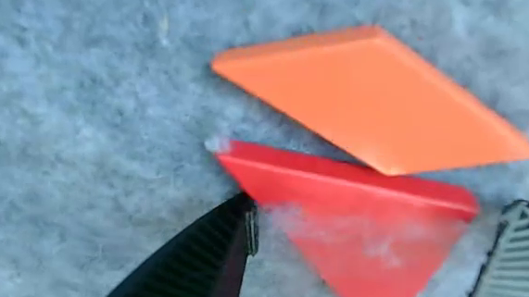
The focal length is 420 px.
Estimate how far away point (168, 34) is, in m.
0.092
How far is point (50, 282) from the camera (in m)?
0.148
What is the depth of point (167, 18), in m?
0.090
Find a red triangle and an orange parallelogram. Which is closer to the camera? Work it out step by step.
Red triangle: pixel (376, 232), depth ≈ 11.2 cm
Orange parallelogram: pixel (353, 84), depth ≈ 8.7 cm
Compare the depths: 8.7 < 11.2
Answer: orange parallelogram
